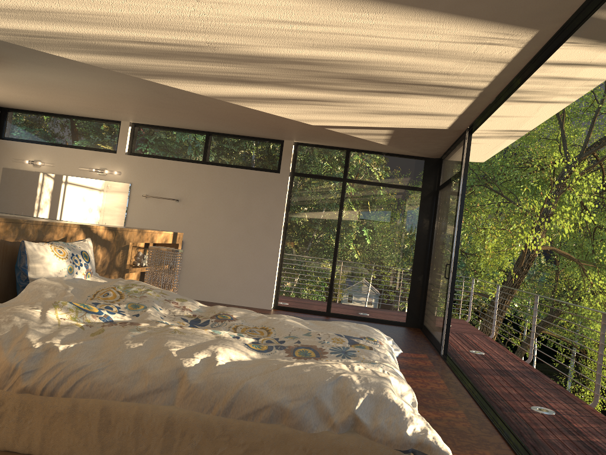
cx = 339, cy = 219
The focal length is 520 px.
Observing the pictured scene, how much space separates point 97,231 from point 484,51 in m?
2.86

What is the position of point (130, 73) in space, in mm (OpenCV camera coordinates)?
(-1456, -1020, 3645)

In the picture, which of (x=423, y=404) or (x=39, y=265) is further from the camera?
(x=423, y=404)

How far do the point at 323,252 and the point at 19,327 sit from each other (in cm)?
590

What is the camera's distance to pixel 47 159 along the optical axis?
7.78m

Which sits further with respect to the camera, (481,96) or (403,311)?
(403,311)

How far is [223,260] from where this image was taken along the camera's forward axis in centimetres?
761

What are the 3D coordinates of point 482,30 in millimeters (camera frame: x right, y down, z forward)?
(847, -1117, 3093)

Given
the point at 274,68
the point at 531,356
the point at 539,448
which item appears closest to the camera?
the point at 539,448

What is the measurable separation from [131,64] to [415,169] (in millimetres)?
4906

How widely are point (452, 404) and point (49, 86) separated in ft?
14.6

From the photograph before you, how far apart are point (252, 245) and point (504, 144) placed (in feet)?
12.3

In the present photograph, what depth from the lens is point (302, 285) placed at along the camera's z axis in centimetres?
766

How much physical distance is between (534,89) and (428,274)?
148 inches

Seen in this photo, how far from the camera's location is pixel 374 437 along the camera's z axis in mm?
1627

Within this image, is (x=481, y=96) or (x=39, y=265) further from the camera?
(x=481, y=96)

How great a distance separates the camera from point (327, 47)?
3.28m

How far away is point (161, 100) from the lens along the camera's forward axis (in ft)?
15.9

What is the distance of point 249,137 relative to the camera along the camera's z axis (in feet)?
25.5

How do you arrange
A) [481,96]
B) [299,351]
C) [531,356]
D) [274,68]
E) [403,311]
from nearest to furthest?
[299,351]
[274,68]
[481,96]
[531,356]
[403,311]

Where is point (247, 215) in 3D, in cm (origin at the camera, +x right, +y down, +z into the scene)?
(-135, -6, 763)

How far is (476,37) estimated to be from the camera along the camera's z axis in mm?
3198

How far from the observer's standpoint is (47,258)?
2706 mm
